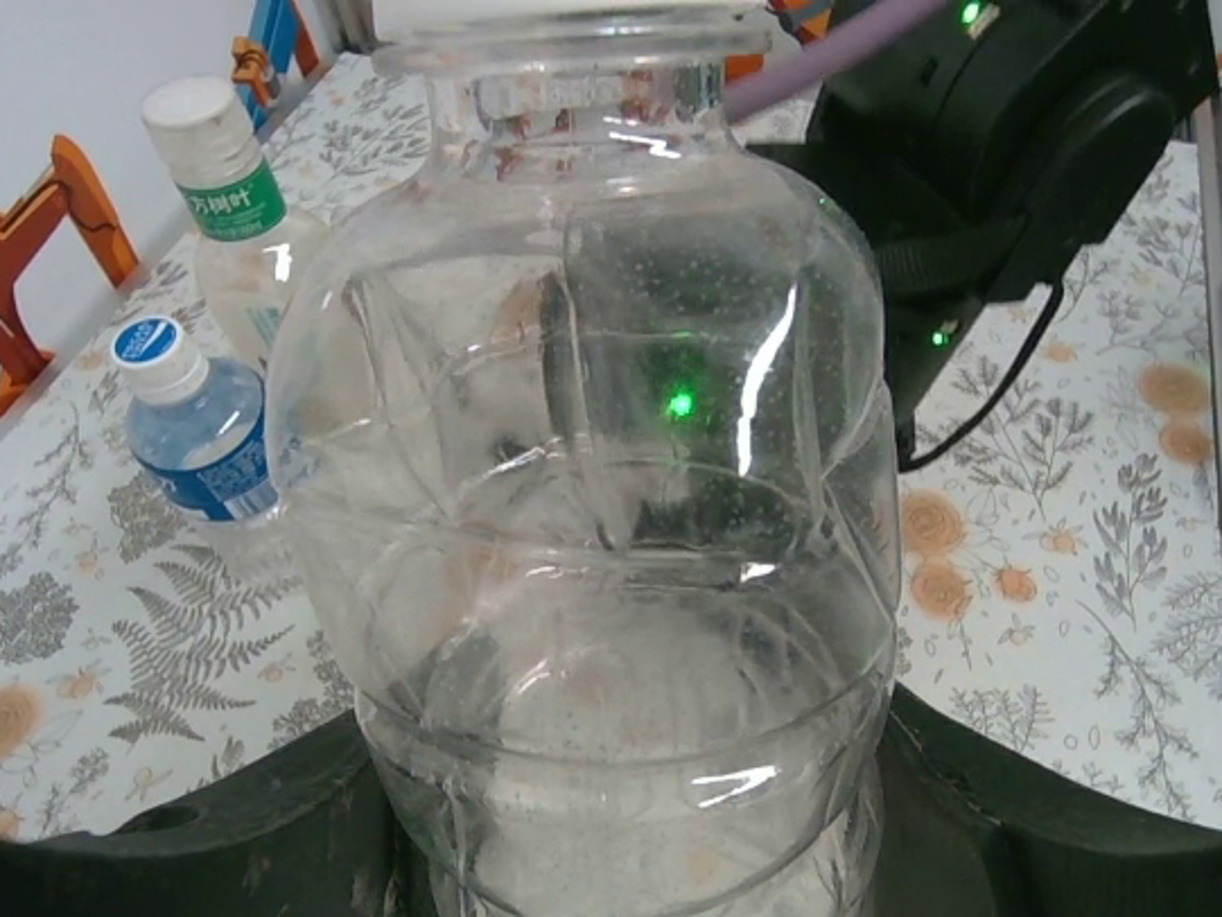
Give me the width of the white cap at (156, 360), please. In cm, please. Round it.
3

